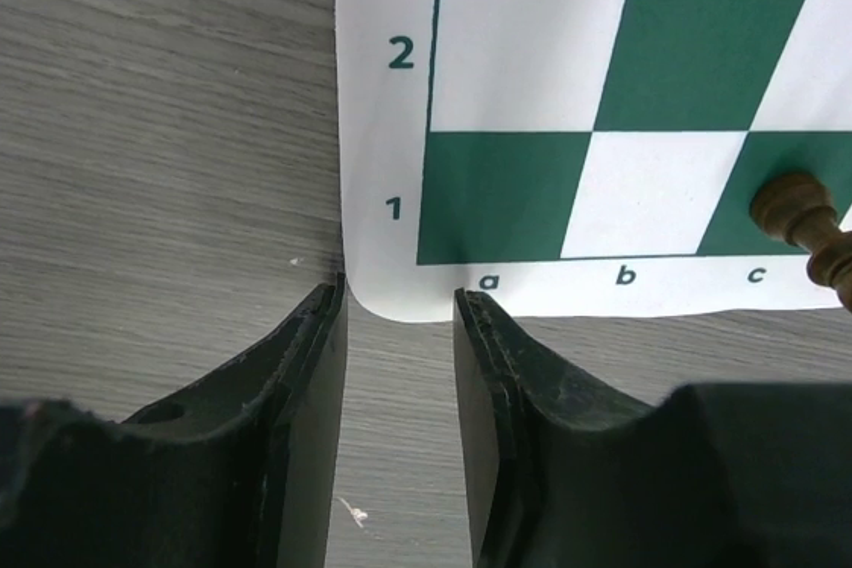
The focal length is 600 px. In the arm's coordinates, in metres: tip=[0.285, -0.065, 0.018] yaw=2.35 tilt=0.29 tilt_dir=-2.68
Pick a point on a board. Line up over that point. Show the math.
Board: at (571, 100)
Spot straight below the gripper: (401, 286)
Error right in the picture ≈ 0.037 m
Error up in the picture ≈ 0.050 m
Picture right, in the arm's axes = (cos(yaw), sin(yaw)) = (cos(2.35), sin(2.35)) = (-0.703, 0.711)
Picture up, in the arm's axes = (-sin(yaw), cos(yaw)) = (-0.711, -0.703)
Move = error right × picture right + error up × picture up = 0.037 × (-0.703, 0.711) + 0.050 × (-0.711, -0.703) = (-0.062, -0.009) m
New position = tip + move = (0.285, -0.065) + (-0.062, -0.009) = (0.223, -0.074) m
Distance to move = √((-0.062)² + (-0.009)²) = 0.063 m
Lined up already (within 0.02 m)? 0.063 ≥ 0.02, so no
